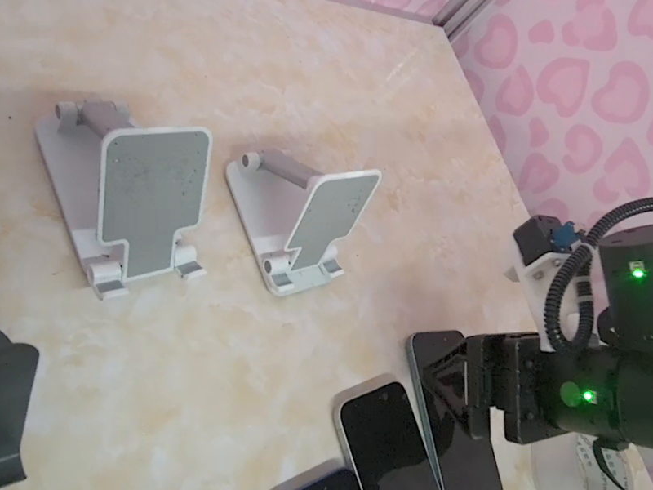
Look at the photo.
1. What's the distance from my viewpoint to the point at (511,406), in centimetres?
About 36.4 cm.
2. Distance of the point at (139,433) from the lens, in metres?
About 0.345 m.
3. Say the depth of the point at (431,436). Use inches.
About 17.9 in.
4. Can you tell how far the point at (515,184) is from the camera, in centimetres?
About 76.7 cm.
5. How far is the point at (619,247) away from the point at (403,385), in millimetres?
About 227 mm.
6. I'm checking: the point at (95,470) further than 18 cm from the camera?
Yes.
